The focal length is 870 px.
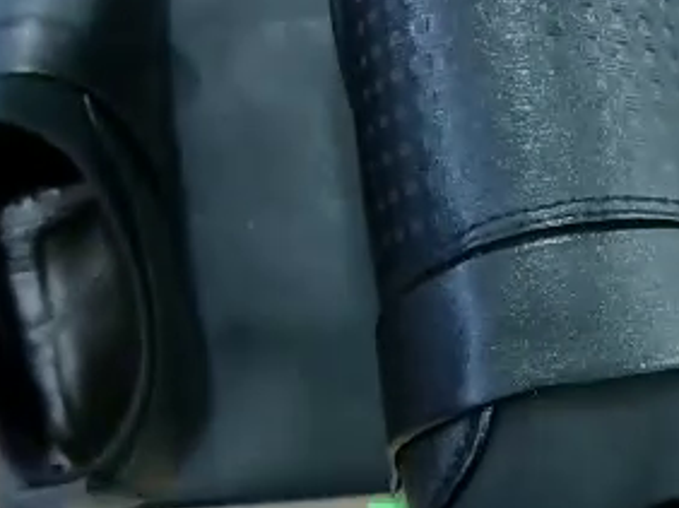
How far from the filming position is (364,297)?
0.32 m

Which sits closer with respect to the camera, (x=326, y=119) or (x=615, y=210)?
(x=615, y=210)

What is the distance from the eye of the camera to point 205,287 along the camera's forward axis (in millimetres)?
321

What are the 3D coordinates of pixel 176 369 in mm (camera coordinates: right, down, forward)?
(-51, 35, 266)

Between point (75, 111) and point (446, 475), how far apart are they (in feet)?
0.52

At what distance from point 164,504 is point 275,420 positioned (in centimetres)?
5.6

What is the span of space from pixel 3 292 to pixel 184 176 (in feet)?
0.26

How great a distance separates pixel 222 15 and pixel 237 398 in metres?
0.14

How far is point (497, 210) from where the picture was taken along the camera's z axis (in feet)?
0.39

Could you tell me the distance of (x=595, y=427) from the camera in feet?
0.36

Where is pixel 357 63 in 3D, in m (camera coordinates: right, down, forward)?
(0.003, -0.032, 0.144)

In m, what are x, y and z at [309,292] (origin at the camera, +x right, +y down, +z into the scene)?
(-0.011, 0.014, 0.319)

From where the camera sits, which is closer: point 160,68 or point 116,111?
point 116,111

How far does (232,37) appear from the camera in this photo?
1.051 feet

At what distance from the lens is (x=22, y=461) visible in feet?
0.81

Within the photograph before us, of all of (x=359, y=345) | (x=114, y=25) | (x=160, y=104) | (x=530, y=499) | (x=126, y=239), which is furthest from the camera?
(x=359, y=345)

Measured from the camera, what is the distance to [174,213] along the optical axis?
30.4 centimetres

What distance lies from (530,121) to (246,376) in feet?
0.72

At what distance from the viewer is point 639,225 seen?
0.12m

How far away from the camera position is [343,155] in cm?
31.8

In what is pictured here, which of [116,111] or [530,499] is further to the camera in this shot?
[116,111]

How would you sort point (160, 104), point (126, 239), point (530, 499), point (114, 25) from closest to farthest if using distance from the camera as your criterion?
point (530, 499) < point (126, 239) < point (114, 25) < point (160, 104)
